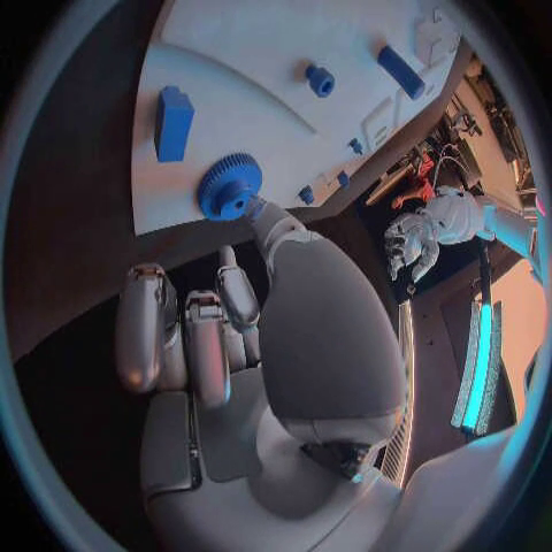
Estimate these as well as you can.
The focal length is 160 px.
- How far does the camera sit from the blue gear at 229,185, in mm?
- 112 mm
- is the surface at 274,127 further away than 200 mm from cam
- no
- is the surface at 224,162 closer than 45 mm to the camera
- no
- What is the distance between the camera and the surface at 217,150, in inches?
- 3.6 in
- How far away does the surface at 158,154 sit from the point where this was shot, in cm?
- 4.8 cm
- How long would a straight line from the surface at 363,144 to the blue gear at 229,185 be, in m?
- 0.242 m
